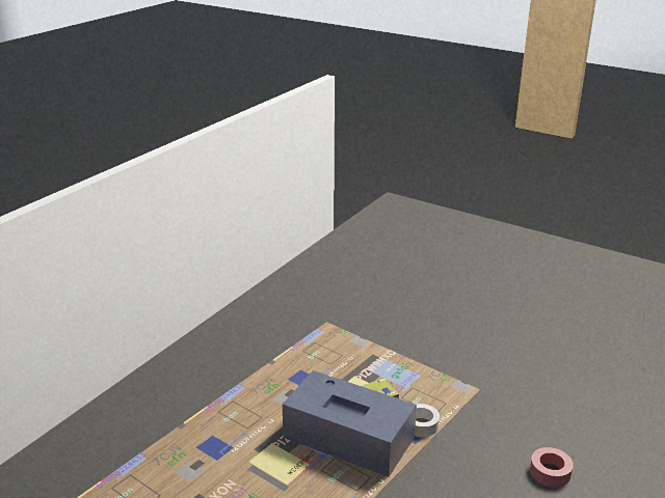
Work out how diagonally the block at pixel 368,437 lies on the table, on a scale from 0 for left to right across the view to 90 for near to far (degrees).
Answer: about 28 degrees
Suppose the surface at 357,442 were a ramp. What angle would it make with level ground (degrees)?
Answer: about 90 degrees
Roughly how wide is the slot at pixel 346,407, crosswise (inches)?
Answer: about 1 inch
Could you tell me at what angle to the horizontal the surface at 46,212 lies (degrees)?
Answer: about 90 degrees
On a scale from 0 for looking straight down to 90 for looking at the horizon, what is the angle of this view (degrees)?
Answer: about 62 degrees
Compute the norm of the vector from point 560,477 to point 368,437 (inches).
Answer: about 10 inches
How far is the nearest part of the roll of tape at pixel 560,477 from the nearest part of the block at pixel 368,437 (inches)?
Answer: about 6 inches
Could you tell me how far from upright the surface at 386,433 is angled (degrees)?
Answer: about 90 degrees
